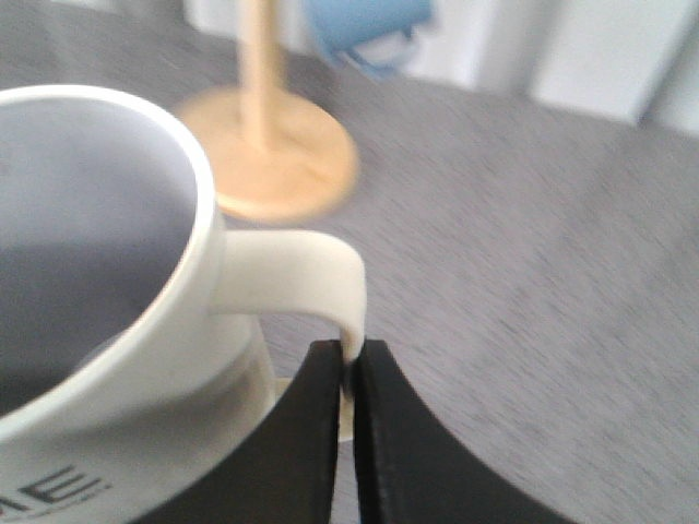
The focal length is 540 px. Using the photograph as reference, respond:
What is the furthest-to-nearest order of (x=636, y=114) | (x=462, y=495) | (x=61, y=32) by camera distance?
(x=636, y=114) → (x=61, y=32) → (x=462, y=495)

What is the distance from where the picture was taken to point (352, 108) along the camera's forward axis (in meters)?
0.442

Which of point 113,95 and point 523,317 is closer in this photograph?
point 113,95

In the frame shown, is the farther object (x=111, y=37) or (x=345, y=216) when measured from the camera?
(x=111, y=37)

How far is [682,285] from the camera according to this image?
0.374 m

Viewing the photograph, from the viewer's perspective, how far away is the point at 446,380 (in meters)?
0.296

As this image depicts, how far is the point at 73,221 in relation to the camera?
0.123 metres

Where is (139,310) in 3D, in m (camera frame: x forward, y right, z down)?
(0.146, -0.056, 0.017)

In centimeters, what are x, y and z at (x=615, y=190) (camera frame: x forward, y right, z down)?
(42.7, 21.2, -4.6)

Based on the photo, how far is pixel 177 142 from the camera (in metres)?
0.098

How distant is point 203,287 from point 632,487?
0.276 meters

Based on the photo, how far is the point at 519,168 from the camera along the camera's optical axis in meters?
0.426

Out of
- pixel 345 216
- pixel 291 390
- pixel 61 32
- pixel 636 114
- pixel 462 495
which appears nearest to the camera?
pixel 462 495

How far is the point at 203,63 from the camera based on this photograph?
447 millimetres

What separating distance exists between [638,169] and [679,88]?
95 mm

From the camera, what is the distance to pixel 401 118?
0.444 meters

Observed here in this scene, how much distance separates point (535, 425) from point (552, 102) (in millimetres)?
318

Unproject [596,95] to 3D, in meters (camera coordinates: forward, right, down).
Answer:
(0.481, 0.223, -0.136)

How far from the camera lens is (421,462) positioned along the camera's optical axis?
70 mm

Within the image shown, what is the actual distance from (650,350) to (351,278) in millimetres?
300

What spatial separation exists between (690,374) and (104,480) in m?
0.344

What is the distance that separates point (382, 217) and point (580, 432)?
0.573 feet
